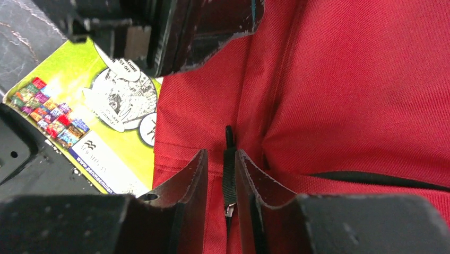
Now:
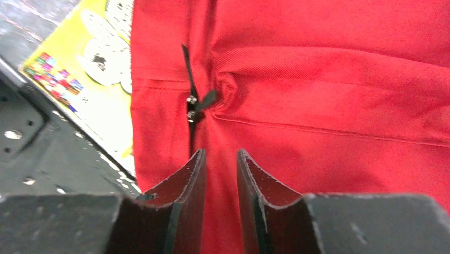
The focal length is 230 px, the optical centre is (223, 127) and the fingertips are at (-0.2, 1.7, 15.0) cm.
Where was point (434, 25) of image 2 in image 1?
out of view
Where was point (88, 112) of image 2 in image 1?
[95, 161]
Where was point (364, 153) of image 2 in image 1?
out of view
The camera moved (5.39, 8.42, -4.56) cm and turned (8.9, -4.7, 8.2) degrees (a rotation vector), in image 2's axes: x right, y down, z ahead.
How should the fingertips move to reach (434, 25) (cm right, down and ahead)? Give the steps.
Same point in image 1: out of view, so can't triangulate
Estimated depth ≈ 18.3 cm
Right of the camera = (x − centre x) × depth / focal length = (434 − 223) × 18.3 / 230 = 16.8 cm
Down from the camera = (y − centre y) × depth / focal length = (25 − 127) × 18.3 / 230 = -8.1 cm
Offset = (right, down, depth) − fingertips = (16.8, -8.1, 18.3) − (-0.2, 1.7, 15.0) = (17.0, -9.8, 3.3) cm
Would the fingertips close on that exact spot? no
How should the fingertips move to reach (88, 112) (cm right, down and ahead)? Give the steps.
Same point in image 1: (95, 161)
Lens distortion: small
Corrected for the turn = (95, 161) rotated by (-8.9, 4.7, -8.2) degrees = (123, 213)
Shift in y = 213 − 112 = 101 px
Pixels from centre = 213 − 127 = 86 px
Depth = (focal length × move down − pixels from centre × move ahead) / shift = (230 × 8.42 − 86 × (-4.56)) / 101 = (1936.6 − (-392.16)) / 101 = 2328.76 / 101 = 23.1 cm
Right of the camera ≈ -13.7 cm
Down from the camera ≈ -1.6 cm
Offset = (right, down, depth) − fingertips = (-13.7, -1.6, 23.1) − (-0.2, 1.7, 15.0) = (-13.5, -3.3, 8.1) cm
Would the fingertips close on that exact spot? no
